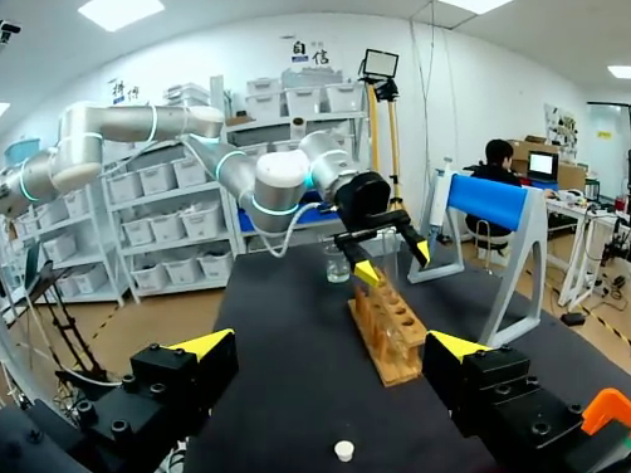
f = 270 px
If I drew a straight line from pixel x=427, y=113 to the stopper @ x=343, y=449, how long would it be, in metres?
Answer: 3.02
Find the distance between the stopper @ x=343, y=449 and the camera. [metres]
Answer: 0.23
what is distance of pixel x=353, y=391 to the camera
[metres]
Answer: 0.34
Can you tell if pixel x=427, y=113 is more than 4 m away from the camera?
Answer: no
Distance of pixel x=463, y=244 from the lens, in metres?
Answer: 2.62
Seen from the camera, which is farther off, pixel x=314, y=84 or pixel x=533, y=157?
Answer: pixel x=314, y=84
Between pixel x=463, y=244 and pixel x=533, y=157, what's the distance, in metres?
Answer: 1.27
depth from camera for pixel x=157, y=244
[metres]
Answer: 2.02
